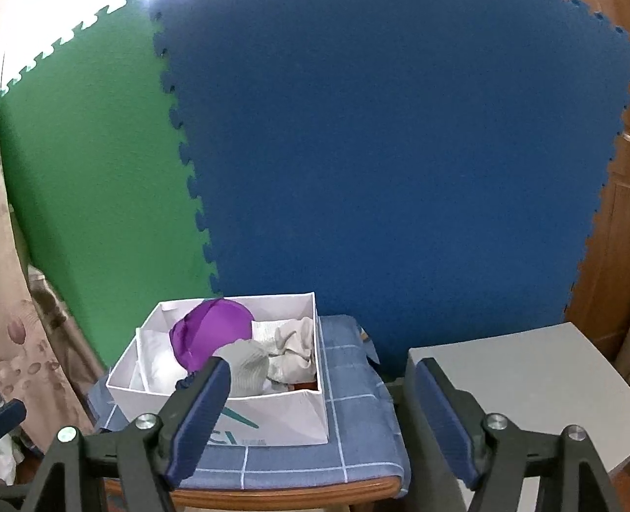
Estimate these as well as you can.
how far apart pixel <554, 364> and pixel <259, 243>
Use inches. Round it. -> 26 in
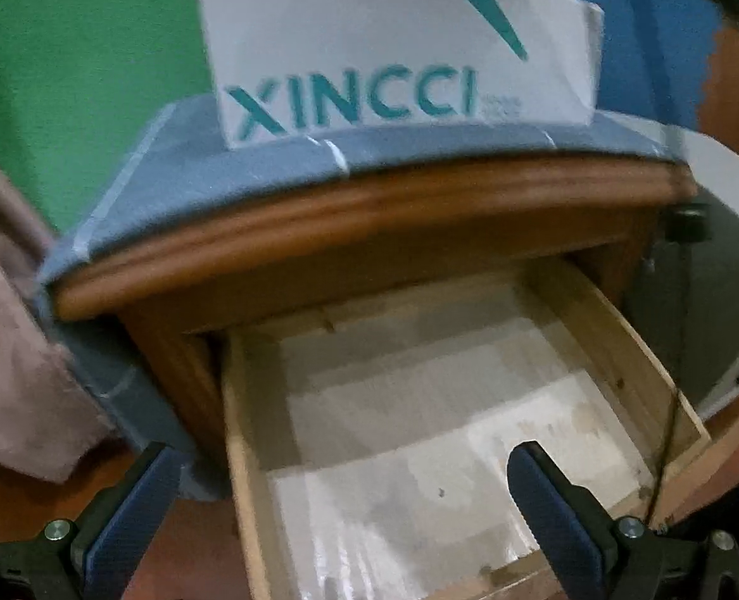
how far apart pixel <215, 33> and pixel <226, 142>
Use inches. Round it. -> 3 in
